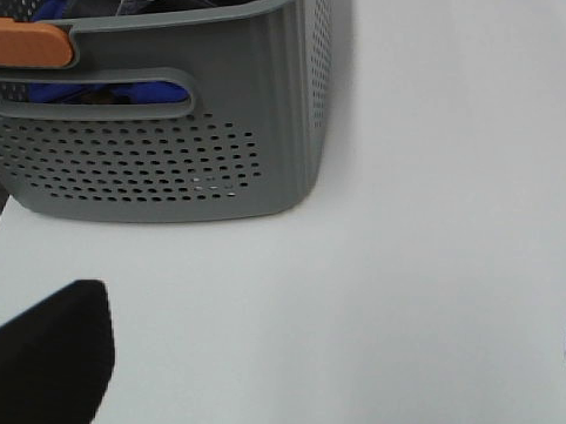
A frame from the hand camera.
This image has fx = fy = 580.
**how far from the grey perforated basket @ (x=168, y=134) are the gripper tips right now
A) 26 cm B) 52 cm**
A

